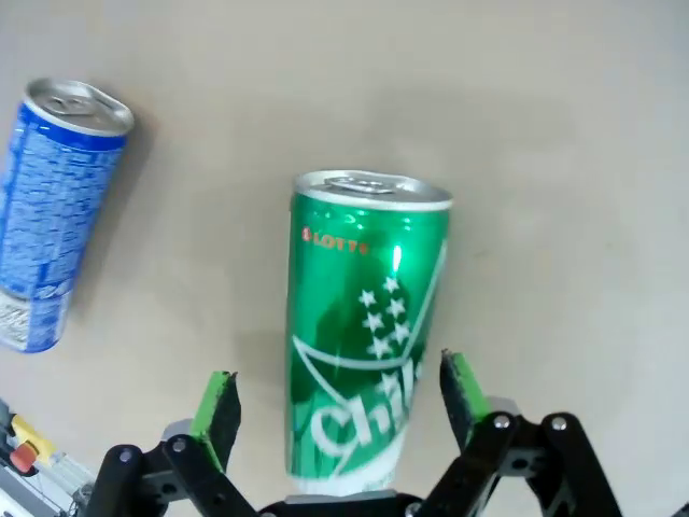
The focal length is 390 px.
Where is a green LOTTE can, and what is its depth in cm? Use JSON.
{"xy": [366, 345], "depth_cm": 11.3}
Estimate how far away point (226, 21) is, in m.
0.128
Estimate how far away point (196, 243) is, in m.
0.164
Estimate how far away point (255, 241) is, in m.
0.160
